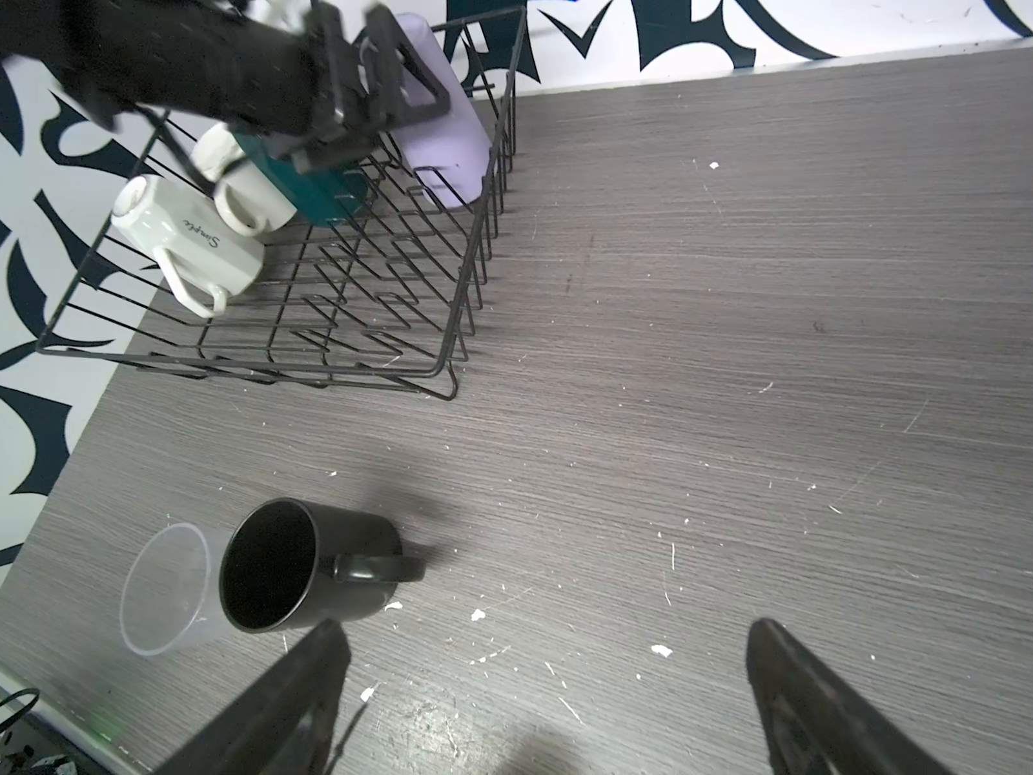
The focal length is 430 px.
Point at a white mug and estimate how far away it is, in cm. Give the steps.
Pixel: (165, 216)
Edges: (160, 267), (213, 205)
Apparent size = sqrt((213 - 160)^2 + (267 - 205)^2) = 82 px
Physical size: about 7.7 cm
Distance = focal length * physical size / apparent size = 430 * 7.7 / 82 = 40.4 cm
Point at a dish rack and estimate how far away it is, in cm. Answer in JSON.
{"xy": [328, 318], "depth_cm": 45.8}
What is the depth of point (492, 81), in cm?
54.5
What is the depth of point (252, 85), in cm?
24.9
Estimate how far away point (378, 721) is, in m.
0.07
